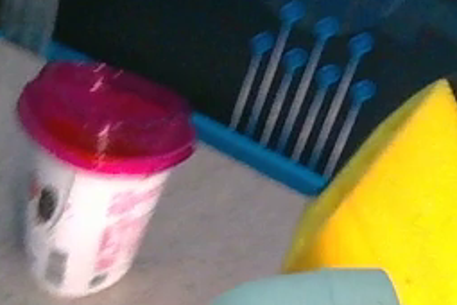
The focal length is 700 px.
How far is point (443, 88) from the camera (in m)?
0.152
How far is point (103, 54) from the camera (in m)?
0.737
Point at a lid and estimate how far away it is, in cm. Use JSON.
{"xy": [103, 119], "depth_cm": 35.1}
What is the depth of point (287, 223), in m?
0.571
